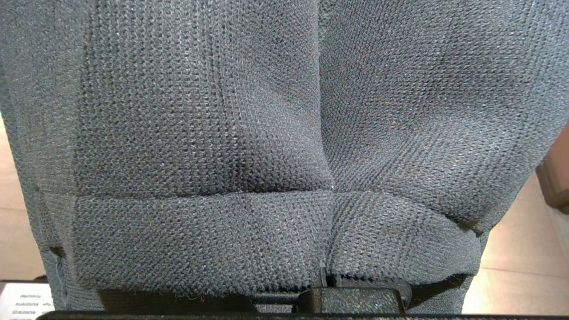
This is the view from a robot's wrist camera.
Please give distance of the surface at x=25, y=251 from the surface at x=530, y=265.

120.9 centimeters.

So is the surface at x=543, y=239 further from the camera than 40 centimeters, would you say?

Yes.

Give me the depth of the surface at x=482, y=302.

65.4 centimeters.

